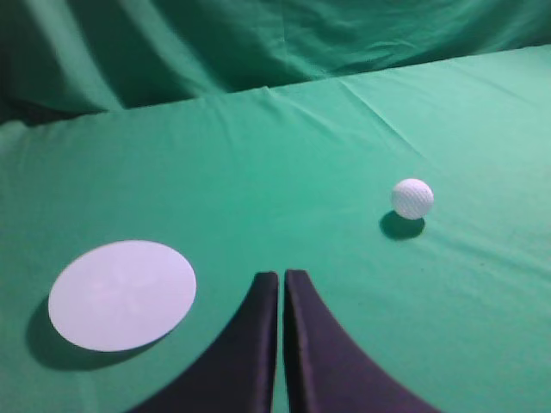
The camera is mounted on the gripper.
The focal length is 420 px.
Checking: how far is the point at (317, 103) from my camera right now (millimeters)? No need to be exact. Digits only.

666

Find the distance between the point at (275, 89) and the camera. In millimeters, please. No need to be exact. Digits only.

718

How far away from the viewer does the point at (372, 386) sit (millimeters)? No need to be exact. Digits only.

67

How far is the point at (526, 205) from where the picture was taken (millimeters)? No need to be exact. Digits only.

439

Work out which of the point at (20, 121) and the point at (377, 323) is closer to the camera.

point at (377, 323)

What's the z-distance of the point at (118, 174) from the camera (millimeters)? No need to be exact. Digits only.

525

